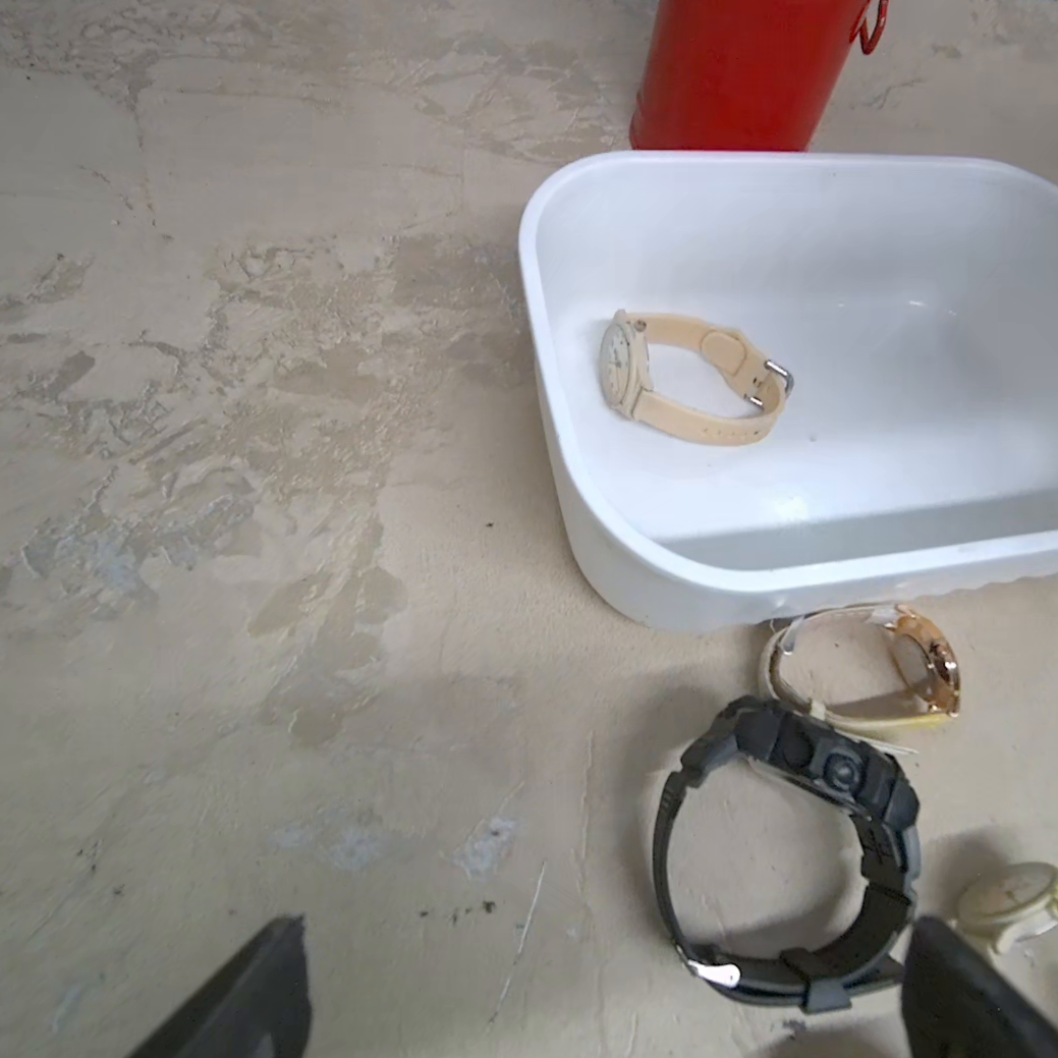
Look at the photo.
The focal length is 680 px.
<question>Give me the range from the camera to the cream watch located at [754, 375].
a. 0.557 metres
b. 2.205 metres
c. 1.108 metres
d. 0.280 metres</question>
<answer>d. 0.280 metres</answer>
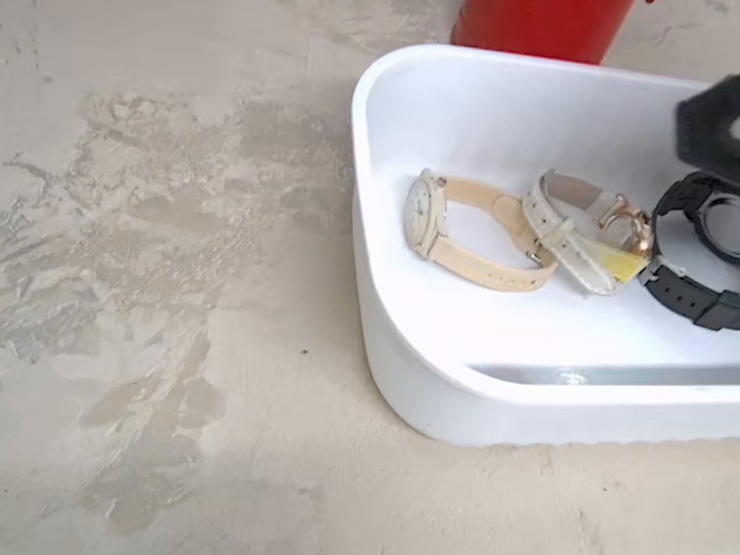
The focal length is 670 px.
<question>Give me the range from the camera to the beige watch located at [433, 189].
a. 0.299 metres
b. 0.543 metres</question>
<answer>a. 0.299 metres</answer>
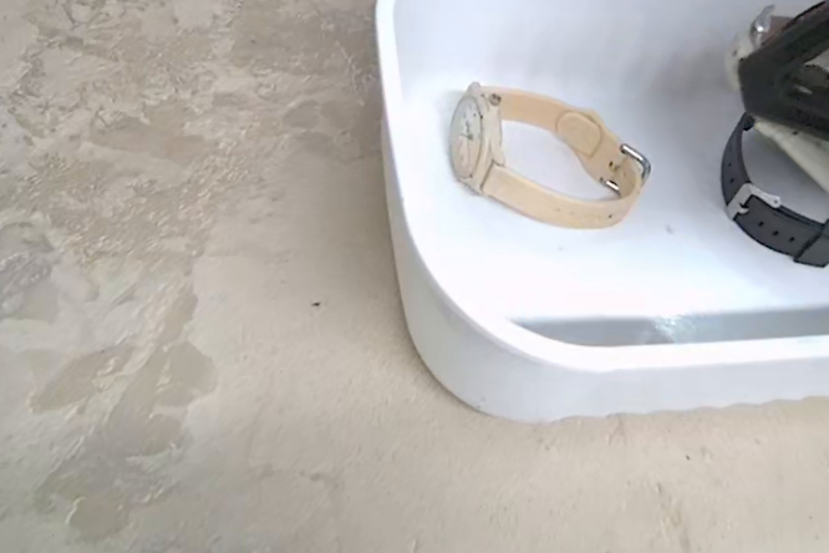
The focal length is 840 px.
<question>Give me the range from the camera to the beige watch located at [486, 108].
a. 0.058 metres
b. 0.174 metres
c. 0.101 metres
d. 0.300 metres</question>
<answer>d. 0.300 metres</answer>
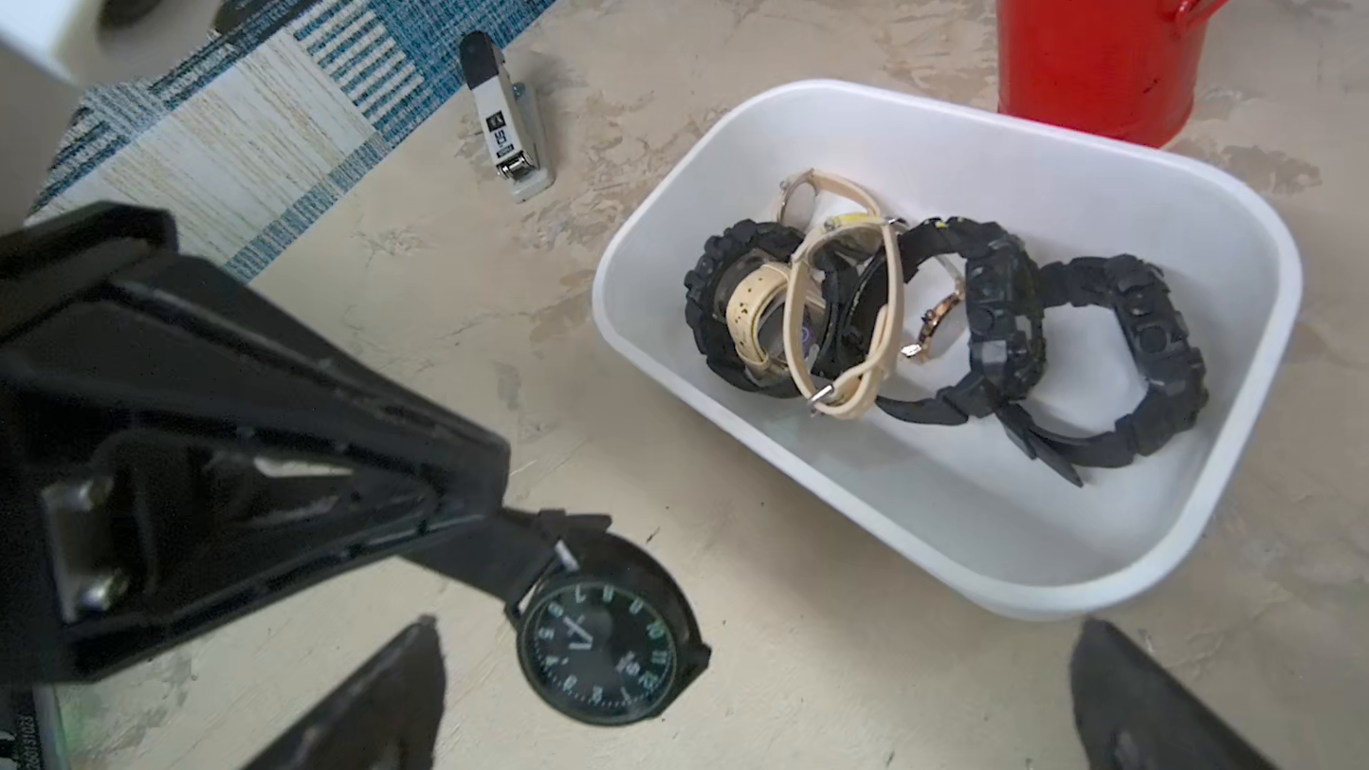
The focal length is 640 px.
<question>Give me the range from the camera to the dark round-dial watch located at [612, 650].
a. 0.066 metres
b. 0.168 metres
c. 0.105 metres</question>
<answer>b. 0.168 metres</answer>
